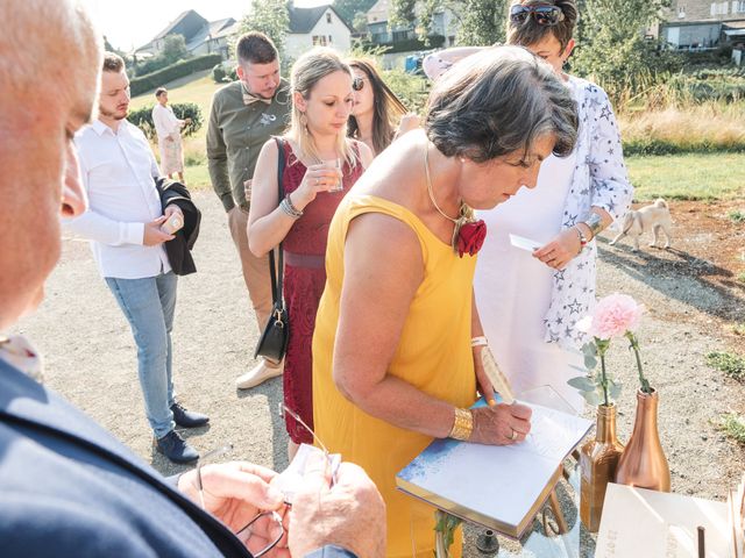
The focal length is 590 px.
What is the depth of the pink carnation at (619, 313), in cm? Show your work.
Opposite edges: (591, 314), (643, 314)
True span ≈ 13.6 cm
Apparent span = 643 - 591 = 52 px
Depth = focal length * true span / apparent span = 590 * 13.6 / 52 = 154.3 cm
